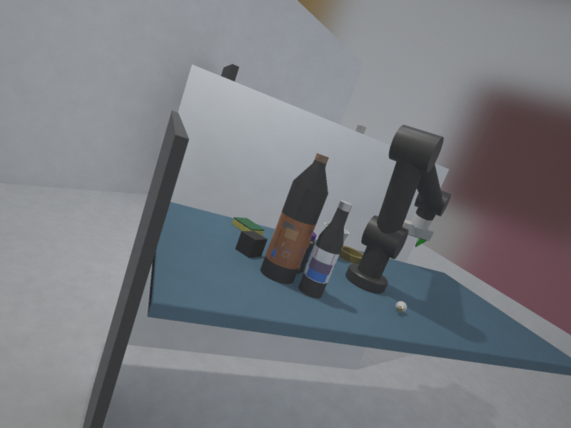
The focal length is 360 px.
<question>If you stretched a string from the block at (251, 244) straight to the sponge at (247, 225), how long would it be (centimeters)?</question>
<answer>19.4 cm.</answer>
<question>If you stretched a string from the spot at (29, 248) straight to the bottle at (296, 222), how long would it be (centimeters)?</question>
<answer>184.6 cm.</answer>
<question>If you stretched a string from the spot at (465, 410) straight to the spot at (331, 197), how long would it be (centimeters)?</question>
<answer>144.3 cm.</answer>
<question>If you stretched a string from the spot at (335, 186) straight to the spot at (283, 224), how long would it be (centimeters)?</question>
<answer>81.1 cm.</answer>
<question>If you stretched a string from the spot at (276, 252) straight to the spot at (305, 262), how long would it be (centimeters)?</question>
<answer>12.9 cm.</answer>
<question>Could you estimate how far the bottle at (296, 222) is from the camera (centimeters)?</question>
<answer>82.2 cm.</answer>
<question>How far from the camera would you say the sponge at (247, 225) is (centimeters)?</question>
<answer>111.9 cm.</answer>
